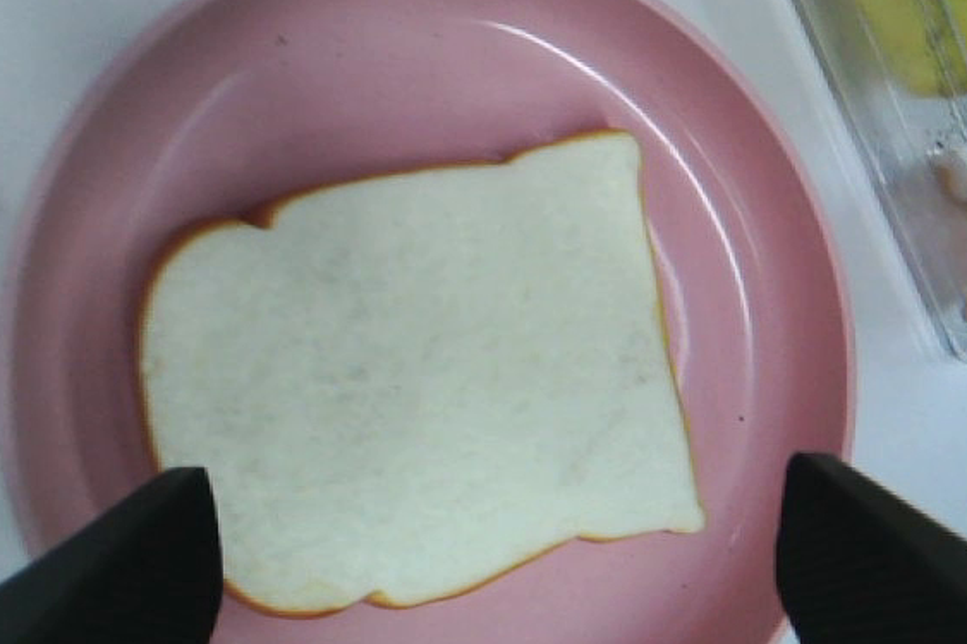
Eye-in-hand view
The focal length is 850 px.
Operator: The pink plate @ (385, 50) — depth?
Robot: 0.214 m
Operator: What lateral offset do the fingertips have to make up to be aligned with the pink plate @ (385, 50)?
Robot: left: 0.026 m
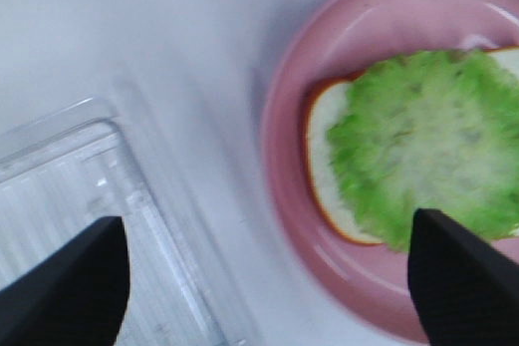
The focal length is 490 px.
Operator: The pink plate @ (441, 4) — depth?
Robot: 0.281 m
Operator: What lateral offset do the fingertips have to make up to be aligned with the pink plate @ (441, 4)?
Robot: right: 0.103 m
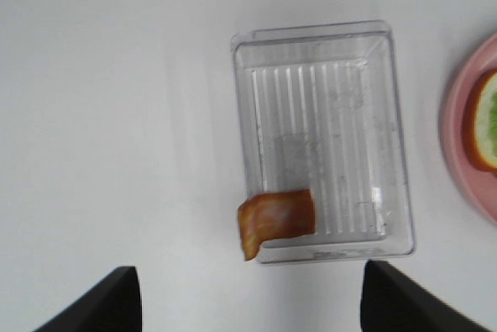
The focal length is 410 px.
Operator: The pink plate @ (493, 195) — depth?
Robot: 0.379 m
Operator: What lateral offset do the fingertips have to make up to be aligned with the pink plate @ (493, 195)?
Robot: right: 0.226 m
